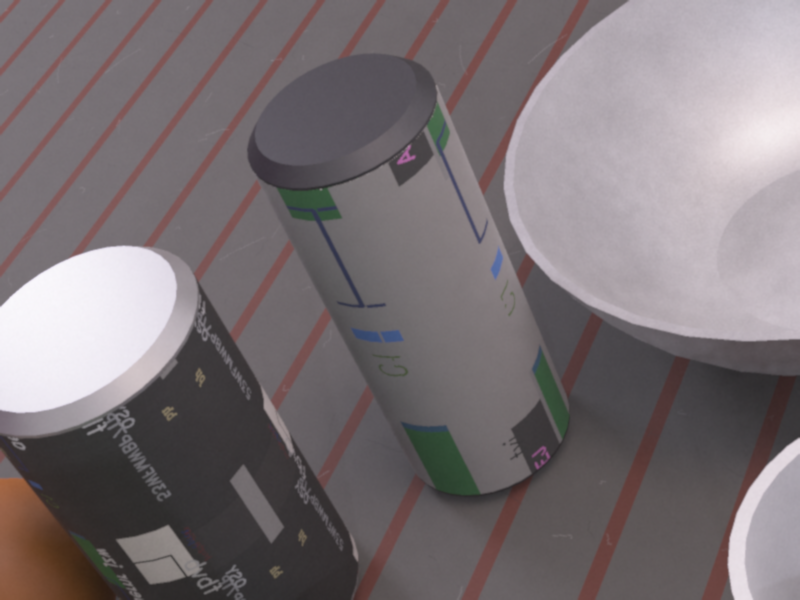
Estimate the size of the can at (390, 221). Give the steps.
True size ≈ 13.8 cm
Edge pixels: (314, 68), (521, 482)
Size in the image = √((521 - 314)² + (482 - 68)²) = 463 px
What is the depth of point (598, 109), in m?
0.521
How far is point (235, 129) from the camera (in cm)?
67.0
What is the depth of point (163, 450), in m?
0.387
